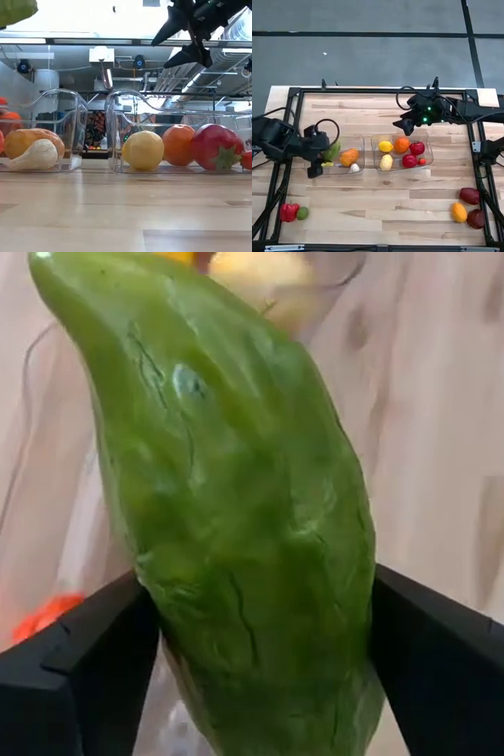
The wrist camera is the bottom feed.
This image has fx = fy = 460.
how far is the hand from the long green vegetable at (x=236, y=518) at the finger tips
Around 1.5 inches, I'd say.
